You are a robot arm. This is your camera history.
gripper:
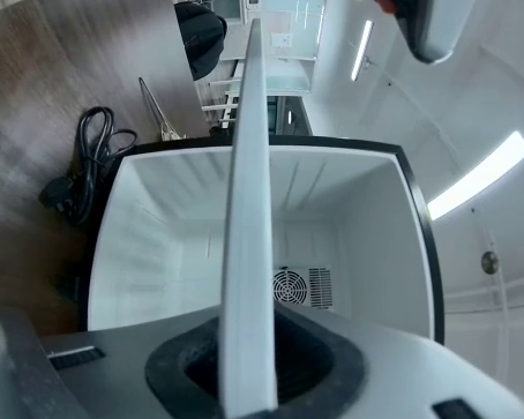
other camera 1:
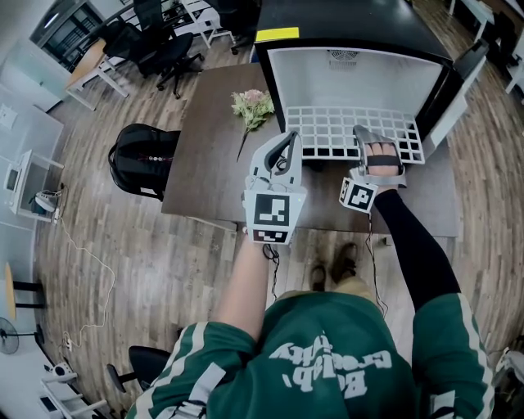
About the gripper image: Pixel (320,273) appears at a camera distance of 333 millimetres.
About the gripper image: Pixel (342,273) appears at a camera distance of 332 millimetres.
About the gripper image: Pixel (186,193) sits 260 millimetres from the camera.
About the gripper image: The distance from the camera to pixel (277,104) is 4422 millimetres.
